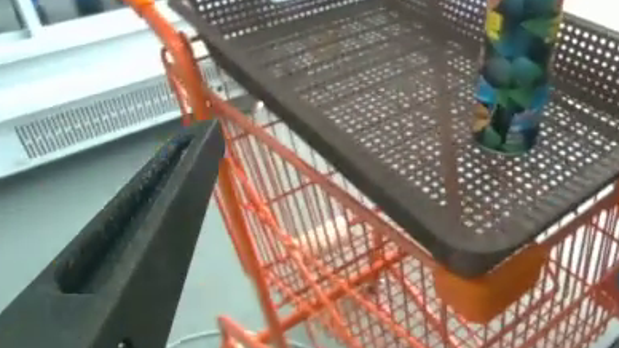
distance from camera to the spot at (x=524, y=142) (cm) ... 48
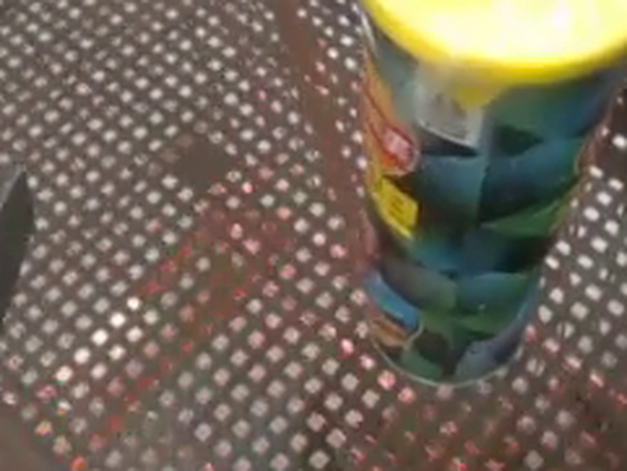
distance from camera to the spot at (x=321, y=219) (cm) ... 39
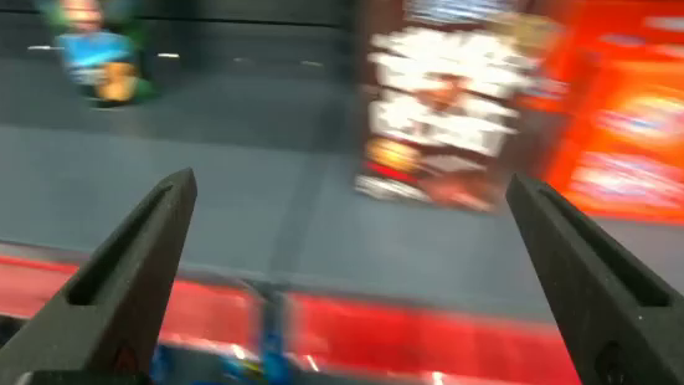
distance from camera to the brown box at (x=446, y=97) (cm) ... 22
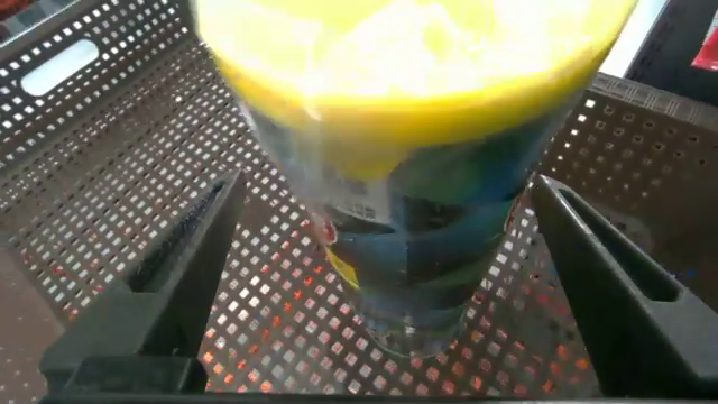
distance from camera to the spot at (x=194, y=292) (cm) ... 9
